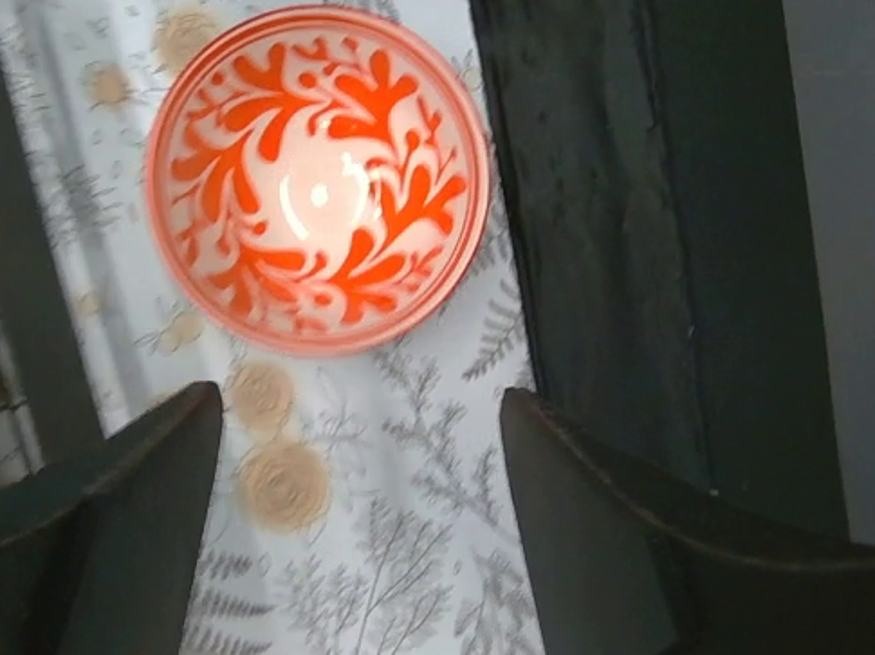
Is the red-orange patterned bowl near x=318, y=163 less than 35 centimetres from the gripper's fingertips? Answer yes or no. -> yes
